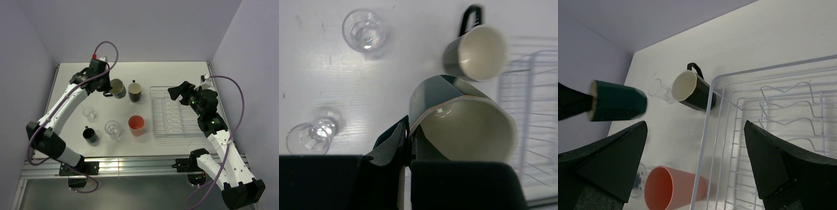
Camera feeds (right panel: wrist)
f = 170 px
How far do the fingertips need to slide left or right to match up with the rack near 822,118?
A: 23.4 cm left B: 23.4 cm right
B
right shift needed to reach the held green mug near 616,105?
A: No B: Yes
A
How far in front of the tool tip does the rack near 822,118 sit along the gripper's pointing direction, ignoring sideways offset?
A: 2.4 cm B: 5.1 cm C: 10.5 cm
C
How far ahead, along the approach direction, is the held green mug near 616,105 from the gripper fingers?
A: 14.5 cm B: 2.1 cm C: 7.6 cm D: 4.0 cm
A
